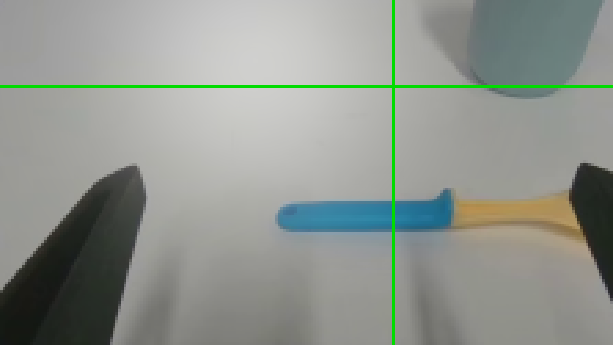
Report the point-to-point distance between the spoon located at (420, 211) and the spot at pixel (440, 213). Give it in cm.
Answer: 0.9 cm
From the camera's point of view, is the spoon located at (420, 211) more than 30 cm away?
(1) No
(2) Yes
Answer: (1)
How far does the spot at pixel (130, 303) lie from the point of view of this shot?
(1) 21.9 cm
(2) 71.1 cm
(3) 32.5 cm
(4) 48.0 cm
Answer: (1)
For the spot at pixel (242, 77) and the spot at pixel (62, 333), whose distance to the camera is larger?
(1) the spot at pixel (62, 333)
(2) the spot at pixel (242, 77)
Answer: (2)
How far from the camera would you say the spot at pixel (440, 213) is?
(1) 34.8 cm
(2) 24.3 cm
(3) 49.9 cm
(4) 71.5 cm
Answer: (2)
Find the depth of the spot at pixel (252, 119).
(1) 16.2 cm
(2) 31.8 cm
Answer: (2)
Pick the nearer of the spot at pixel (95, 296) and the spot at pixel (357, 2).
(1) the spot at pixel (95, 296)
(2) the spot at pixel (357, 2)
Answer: (1)
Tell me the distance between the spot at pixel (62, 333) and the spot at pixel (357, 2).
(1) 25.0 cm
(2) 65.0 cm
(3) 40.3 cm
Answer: (3)
